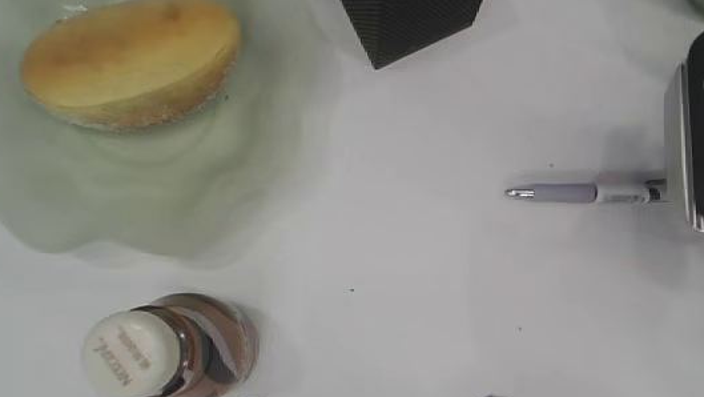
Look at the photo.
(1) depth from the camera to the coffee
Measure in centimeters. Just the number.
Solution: 24.5
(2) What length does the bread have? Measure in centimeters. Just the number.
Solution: 11.3
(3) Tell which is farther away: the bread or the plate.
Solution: plate
